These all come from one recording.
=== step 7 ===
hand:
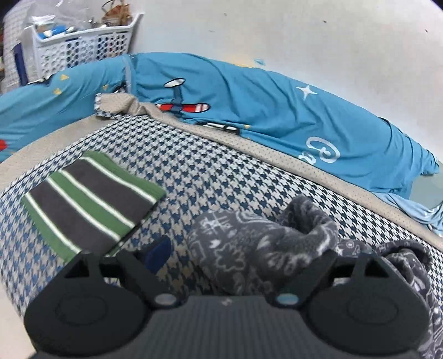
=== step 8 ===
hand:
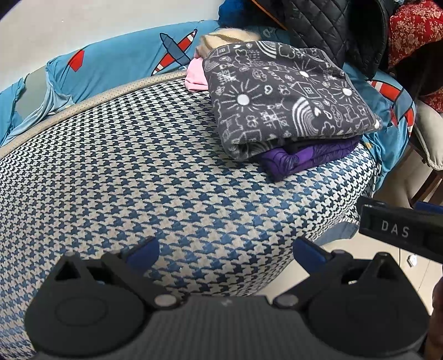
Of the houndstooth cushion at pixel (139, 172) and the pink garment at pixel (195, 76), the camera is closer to the houndstooth cushion.
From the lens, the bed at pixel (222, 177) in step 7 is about 37.5 centimetres away.
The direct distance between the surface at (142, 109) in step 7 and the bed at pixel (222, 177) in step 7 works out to 34.1 centimetres.
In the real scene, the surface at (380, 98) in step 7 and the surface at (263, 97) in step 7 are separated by 29.3 centimetres, point to point.
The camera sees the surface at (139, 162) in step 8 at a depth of 31.7 centimetres.
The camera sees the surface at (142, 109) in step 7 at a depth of 51.9 centimetres.
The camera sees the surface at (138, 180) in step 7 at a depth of 29.6 centimetres.
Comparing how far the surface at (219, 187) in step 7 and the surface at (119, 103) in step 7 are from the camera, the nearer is the surface at (219, 187) in step 7.
